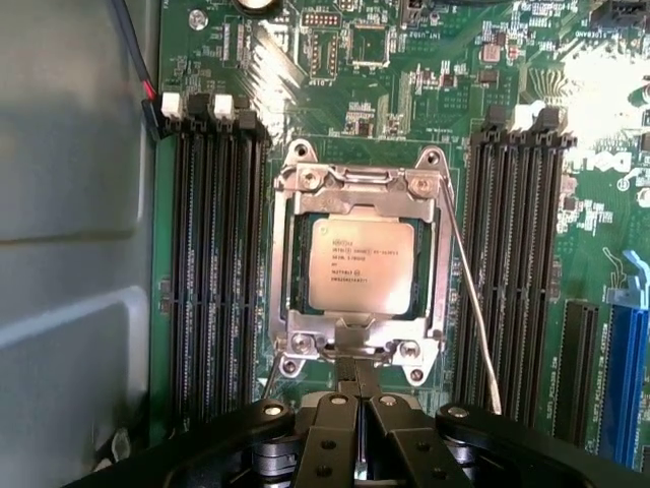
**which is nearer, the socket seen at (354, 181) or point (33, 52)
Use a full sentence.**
Of the socket seen at (354, 181) and point (33, 52), the camera is closer to point (33, 52).

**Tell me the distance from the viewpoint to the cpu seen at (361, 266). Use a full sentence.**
In camera coordinates, the cpu seen at (361, 266) has a depth of 16.5 centimeters.

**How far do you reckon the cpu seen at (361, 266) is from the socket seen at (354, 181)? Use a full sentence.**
The real-world distance between the cpu seen at (361, 266) and the socket seen at (354, 181) is approximately 3.5 centimeters.

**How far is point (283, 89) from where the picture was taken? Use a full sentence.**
From where the picture was taken, point (283, 89) is about 16.9 centimeters away.

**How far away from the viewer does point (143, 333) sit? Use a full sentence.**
Seen from the camera, point (143, 333) lies at a depth of 17.5 centimeters.

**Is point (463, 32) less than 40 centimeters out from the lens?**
Yes

